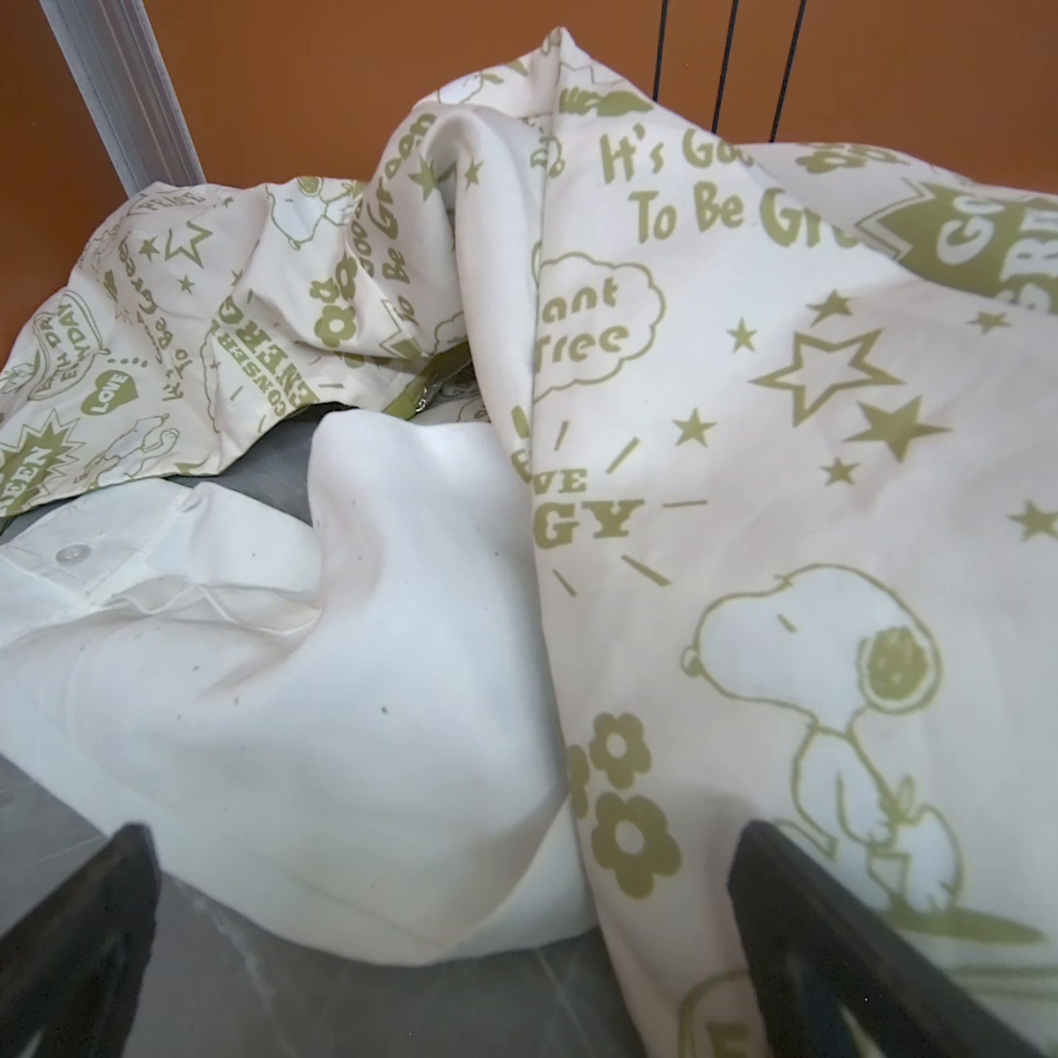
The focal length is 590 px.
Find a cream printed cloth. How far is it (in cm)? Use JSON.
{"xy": [902, 424], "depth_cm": 11.4}
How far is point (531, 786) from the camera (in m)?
0.13
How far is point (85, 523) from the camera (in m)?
0.25
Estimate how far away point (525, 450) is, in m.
0.15
